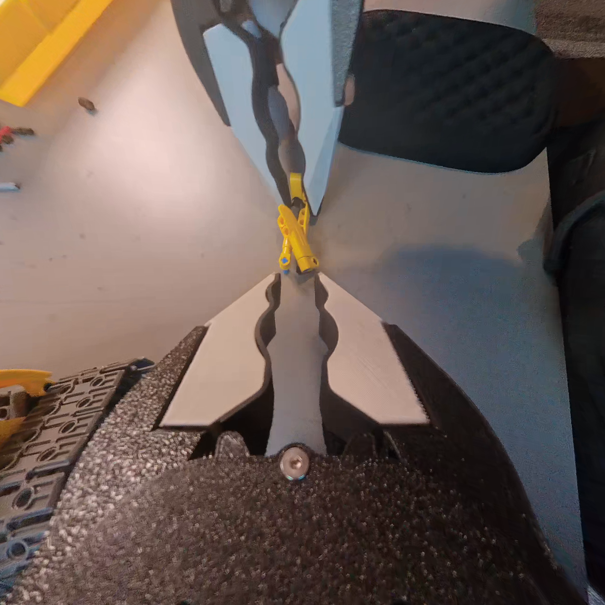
Question: In three-dimensional space, how far apart are the point at column 555, row 39 and the point at column 375, row 68 (cm)?
Answer: 169.5

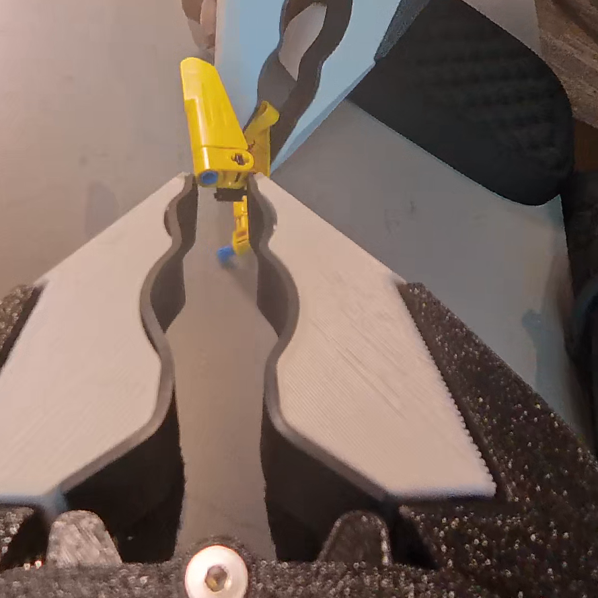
Question: In three-dimensional space, how far apart are the point at column 380, row 497 and the point at column 116, row 524 (cm)?
Answer: 3.4

